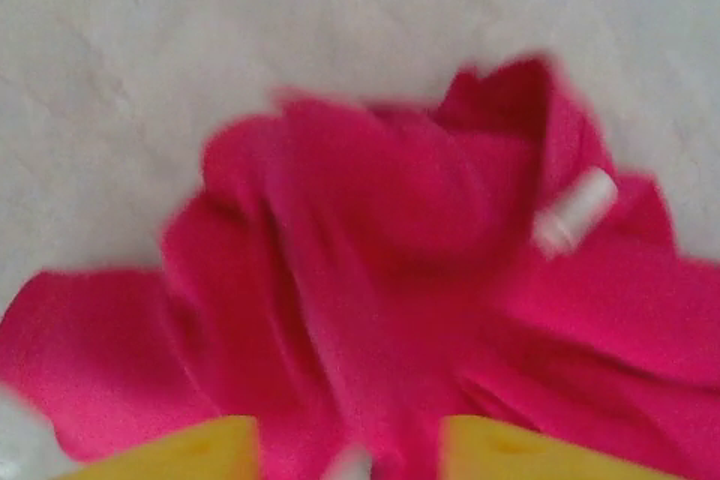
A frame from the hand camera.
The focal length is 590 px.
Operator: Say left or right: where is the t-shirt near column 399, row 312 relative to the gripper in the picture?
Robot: Right.
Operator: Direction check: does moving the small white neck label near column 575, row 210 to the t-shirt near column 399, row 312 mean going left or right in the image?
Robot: Left.
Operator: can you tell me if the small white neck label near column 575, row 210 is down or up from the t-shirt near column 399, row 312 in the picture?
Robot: Up.
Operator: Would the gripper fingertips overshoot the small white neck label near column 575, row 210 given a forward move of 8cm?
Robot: No.
